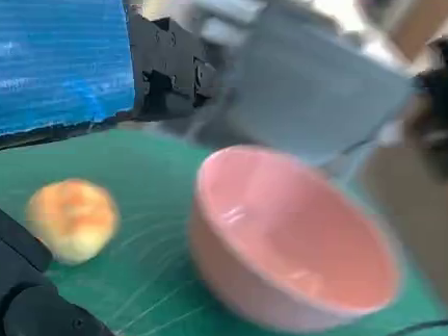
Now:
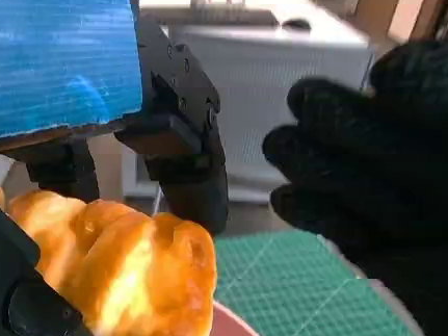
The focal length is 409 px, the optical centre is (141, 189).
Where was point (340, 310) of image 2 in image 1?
hidden
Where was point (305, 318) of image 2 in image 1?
hidden
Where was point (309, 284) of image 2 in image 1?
hidden
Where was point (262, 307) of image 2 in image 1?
hidden
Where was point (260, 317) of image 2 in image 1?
hidden
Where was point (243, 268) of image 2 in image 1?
hidden
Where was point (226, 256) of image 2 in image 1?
hidden
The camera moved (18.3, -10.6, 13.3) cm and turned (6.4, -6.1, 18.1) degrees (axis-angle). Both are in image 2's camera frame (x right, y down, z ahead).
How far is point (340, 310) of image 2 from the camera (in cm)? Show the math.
Same point in image 1: hidden, so can't triangulate
Estimated depth ≈ 38.4 cm
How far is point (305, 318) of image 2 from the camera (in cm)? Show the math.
Same point in image 1: hidden, so can't triangulate
Estimated depth ≈ 37.6 cm
